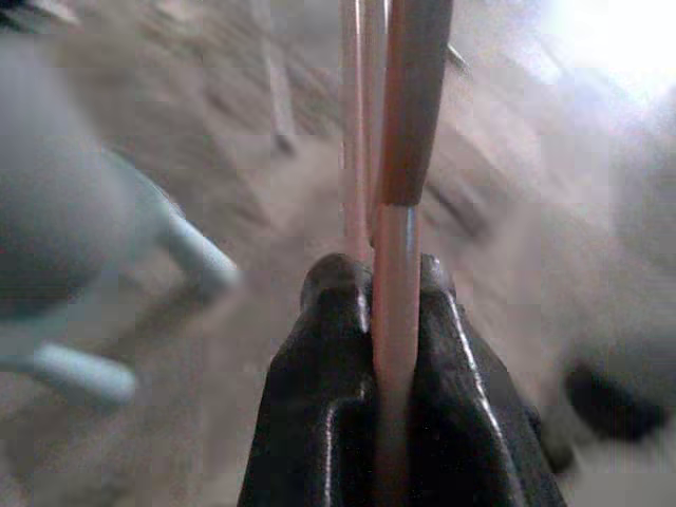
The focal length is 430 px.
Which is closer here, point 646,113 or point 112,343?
point 112,343

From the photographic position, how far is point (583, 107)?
3.424 feet

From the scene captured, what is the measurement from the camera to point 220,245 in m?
0.889

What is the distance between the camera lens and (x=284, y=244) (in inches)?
34.82

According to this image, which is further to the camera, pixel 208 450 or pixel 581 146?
pixel 581 146

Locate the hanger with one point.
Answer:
[396,191]

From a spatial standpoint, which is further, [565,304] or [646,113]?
[646,113]

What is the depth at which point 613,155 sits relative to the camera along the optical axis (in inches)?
38.41

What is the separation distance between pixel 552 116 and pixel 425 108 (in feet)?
3.715

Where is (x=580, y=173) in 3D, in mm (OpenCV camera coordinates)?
(531, -173, 953)

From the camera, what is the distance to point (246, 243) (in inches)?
34.94

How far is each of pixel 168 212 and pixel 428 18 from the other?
0.607 m

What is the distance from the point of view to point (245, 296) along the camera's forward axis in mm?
849

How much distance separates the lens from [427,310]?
6.8cm

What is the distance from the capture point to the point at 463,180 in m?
0.947

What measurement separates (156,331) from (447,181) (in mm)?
678

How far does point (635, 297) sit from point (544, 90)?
54.9 cm

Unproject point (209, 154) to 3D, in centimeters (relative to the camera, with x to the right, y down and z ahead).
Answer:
(-30.1, -22.2, 98.2)
